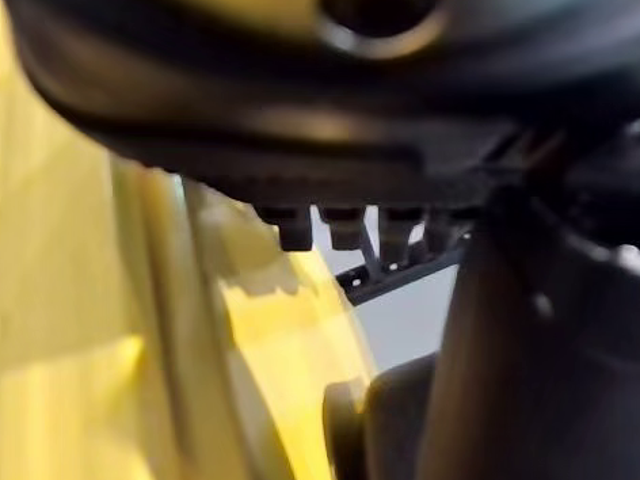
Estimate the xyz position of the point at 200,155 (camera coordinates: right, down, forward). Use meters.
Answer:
(-0.016, -0.011, 0.060)

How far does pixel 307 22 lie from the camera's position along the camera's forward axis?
45 millimetres

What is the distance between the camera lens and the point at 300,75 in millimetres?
48

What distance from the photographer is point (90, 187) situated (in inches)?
3.26

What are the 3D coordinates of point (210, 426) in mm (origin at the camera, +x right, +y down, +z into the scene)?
(-19, 32, 70)

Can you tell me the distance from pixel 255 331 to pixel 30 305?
0.048 m

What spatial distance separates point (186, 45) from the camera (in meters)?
0.048

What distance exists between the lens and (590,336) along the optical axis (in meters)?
0.038

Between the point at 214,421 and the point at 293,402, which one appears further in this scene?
the point at 293,402

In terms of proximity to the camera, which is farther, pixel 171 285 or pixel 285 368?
pixel 285 368

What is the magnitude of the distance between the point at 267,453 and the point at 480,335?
2.12 inches

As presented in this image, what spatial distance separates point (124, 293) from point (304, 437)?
58 millimetres

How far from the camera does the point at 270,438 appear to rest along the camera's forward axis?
0.084 metres

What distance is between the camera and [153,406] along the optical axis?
0.207 ft

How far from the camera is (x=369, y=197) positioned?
6.6 cm

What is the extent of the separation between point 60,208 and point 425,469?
0.253 feet

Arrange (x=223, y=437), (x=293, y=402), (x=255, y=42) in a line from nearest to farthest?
(x=255, y=42)
(x=223, y=437)
(x=293, y=402)

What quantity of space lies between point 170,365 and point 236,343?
2.0 centimetres

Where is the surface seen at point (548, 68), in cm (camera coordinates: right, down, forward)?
(2.5, -1.9, 4.4)

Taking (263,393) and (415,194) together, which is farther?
(263,393)

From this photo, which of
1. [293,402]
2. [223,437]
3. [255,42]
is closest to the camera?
[255,42]

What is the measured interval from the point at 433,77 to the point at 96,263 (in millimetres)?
61

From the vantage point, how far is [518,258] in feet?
0.147
